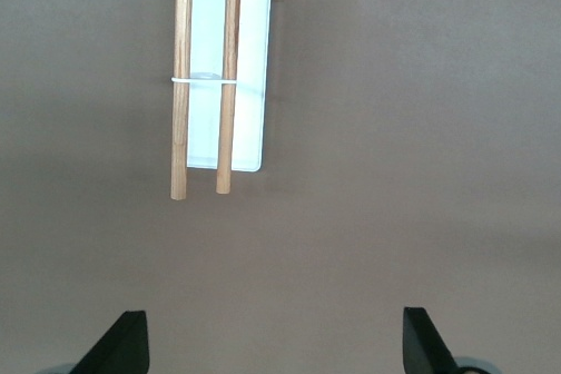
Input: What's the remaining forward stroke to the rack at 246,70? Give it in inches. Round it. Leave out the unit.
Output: 15
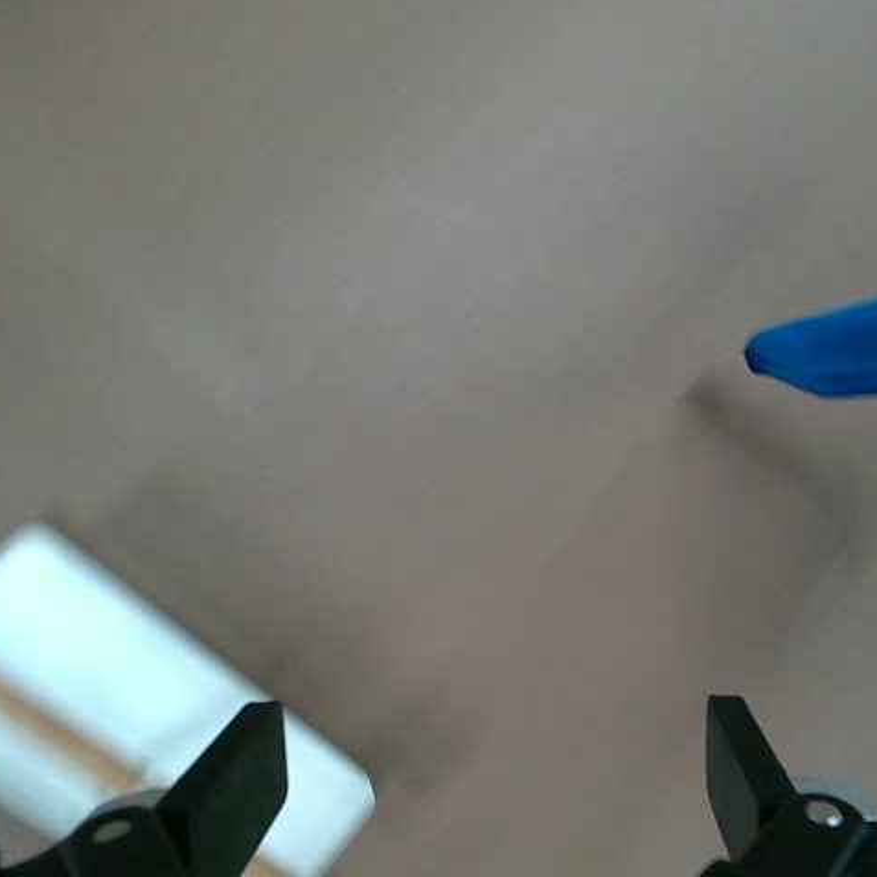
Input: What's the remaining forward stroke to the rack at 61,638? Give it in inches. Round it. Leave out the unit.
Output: 8
